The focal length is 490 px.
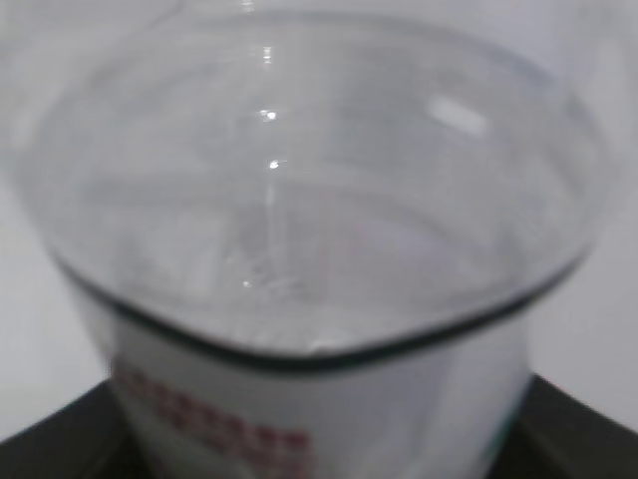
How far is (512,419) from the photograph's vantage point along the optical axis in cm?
7.3

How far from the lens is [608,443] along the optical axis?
0.065 meters

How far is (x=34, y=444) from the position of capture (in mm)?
65

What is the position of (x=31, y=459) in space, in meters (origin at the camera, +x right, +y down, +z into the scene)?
(-0.036, 0.030, 0.061)

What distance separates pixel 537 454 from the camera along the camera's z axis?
0.207 ft

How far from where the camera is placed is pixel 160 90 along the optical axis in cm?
31.9

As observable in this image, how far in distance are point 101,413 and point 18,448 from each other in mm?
12

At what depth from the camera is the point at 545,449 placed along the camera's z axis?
0.064 metres

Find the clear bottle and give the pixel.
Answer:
(320, 199)

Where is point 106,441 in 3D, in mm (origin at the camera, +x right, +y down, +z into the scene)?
(-29, 29, 66)

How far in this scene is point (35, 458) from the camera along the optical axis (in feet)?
0.201

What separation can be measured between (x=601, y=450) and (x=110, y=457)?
0.205 feet

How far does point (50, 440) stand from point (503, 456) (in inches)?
2.51

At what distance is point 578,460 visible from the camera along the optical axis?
61 millimetres
